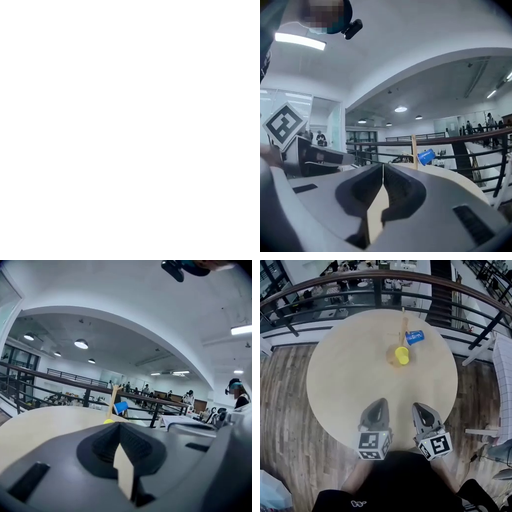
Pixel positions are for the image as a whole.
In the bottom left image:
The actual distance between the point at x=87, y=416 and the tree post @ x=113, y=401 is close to 36 cm.
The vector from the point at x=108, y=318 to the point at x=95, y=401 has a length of 140 cm.
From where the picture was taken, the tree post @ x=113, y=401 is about 42 cm away.
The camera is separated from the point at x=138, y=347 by 382 cm.
